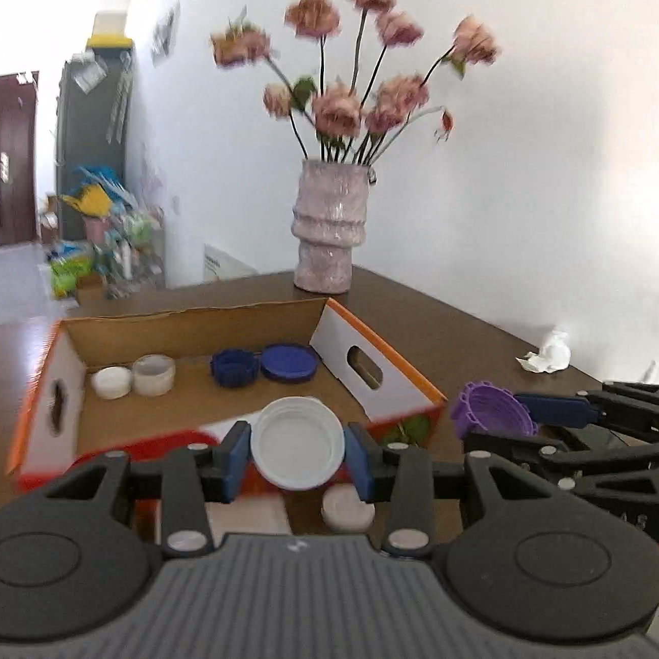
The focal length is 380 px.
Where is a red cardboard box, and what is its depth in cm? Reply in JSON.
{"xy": [48, 375], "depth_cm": 28.1}
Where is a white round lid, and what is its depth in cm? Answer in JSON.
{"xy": [347, 507], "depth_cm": 26.6}
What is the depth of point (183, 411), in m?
0.358
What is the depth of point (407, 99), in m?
0.471
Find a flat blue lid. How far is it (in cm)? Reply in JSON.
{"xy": [289, 363], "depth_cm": 43.7}
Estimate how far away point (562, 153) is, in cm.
46.5
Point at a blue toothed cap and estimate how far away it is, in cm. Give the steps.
Location: (233, 367)
Edge pixels: (211, 372), (259, 364)
Span in pixels = sqrt((259 - 211)**2 + (372 - 364)**2) = 49 px
Physical span ~ 5.3 cm
Distance from the camera = focal length * physical span / span in pixels = 380 * 5.3 / 49 = 41.1 cm
